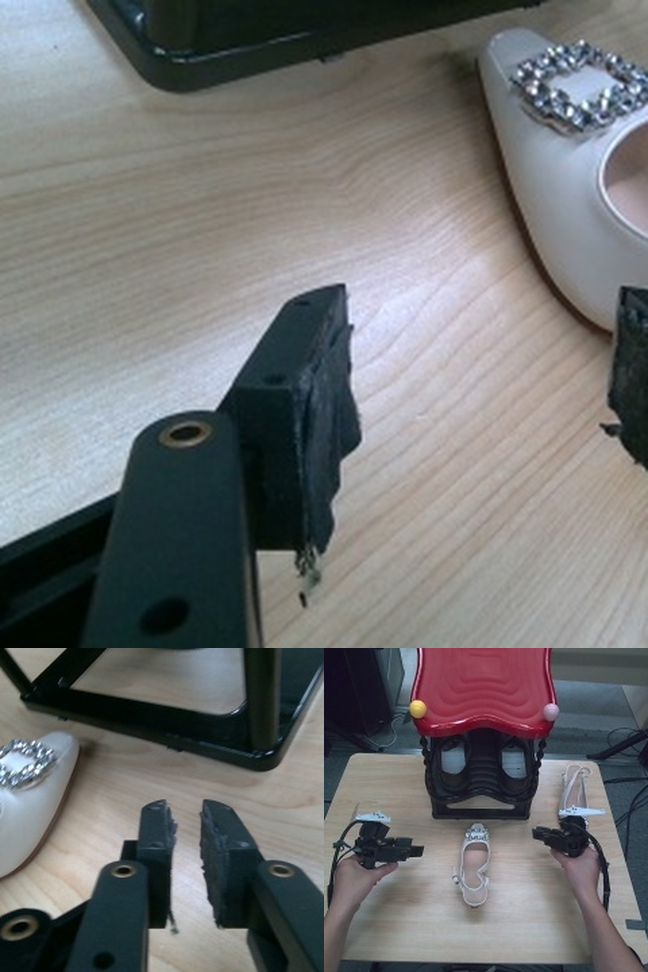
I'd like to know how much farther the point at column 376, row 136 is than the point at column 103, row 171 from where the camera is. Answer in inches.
1.3 in.
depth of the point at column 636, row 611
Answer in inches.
6.5 in.
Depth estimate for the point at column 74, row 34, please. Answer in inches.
8.0 in.
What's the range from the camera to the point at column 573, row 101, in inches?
7.6 in.
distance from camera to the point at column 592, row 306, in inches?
7.7 in.
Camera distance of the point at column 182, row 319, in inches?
6.8 in.
